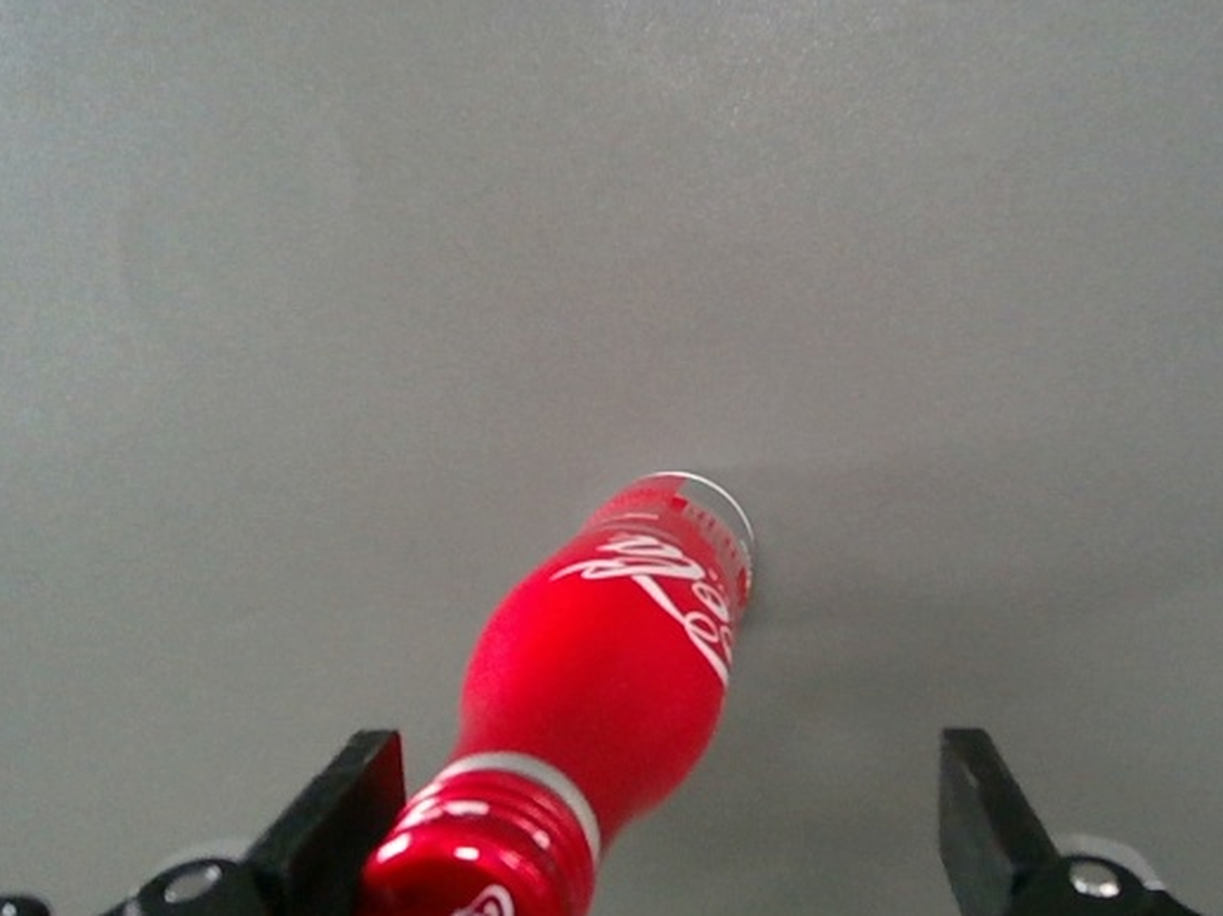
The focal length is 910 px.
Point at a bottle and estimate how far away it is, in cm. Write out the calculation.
Location: (596, 681)
Opposite edges: (461, 695), (664, 797)
Apparent size = √((664 − 461)² + (797 − 695)²) = 227 px
Actual size ≈ 3.8 cm
Depth = focal length × actual size ÷ apparent size = 910 × 3.8 ÷ 227 = 15.2 cm
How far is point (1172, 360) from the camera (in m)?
0.271
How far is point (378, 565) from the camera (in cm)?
29.8
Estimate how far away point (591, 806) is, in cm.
12.7
